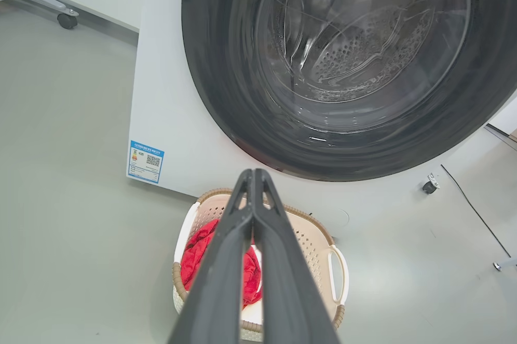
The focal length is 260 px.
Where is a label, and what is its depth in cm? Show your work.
Position in the image: (145, 156)
Opposite edges: (129, 158), (161, 167)
Apparent size = √((161 - 129)² + (167 - 158)²) = 33 px
Actual size ≈ 6.9 cm
Depth = focal length × actual size / apparent size = 260 × 6.9 / 33 = 54.4 cm
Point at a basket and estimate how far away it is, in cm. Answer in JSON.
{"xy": [318, 248], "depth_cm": 54.2}
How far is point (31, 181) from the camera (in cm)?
50.8
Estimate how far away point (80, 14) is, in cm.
104.0
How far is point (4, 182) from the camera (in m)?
0.483
